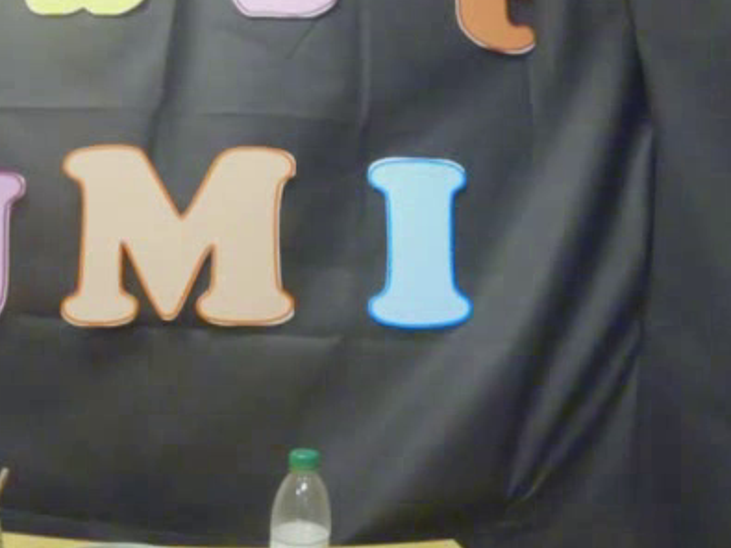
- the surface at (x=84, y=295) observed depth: 83.7 centimetres
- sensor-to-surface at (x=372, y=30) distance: 93.9 centimetres
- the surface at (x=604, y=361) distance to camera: 91.7 centimetres
